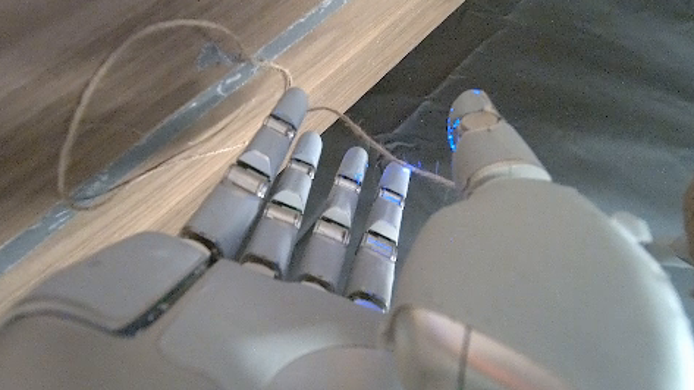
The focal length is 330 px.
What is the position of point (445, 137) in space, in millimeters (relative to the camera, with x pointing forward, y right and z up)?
(534, 156, 85)

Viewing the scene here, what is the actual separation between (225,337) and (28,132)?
11.3cm

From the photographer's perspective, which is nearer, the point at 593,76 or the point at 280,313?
the point at 280,313

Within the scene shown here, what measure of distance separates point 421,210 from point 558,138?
0.969 ft

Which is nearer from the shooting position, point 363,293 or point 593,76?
point 363,293

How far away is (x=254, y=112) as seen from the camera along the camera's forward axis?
9.78 inches

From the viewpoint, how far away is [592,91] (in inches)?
25.10

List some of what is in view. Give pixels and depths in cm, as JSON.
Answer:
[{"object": "counter", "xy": [35, 21], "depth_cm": 9.0}, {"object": "twine", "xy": [82, 107], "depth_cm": 12.2}]

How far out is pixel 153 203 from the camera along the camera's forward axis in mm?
221

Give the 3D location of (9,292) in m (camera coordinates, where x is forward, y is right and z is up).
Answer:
(0.164, -0.180, -0.048)

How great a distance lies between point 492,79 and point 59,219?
63.4 centimetres

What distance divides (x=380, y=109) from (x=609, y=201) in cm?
41.3

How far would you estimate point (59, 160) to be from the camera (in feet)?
0.427

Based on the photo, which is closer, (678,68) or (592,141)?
(592,141)

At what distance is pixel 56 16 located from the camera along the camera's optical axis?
93 millimetres

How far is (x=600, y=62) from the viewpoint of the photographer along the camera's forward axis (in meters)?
0.666

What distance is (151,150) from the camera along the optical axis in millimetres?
176

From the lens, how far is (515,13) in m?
0.676
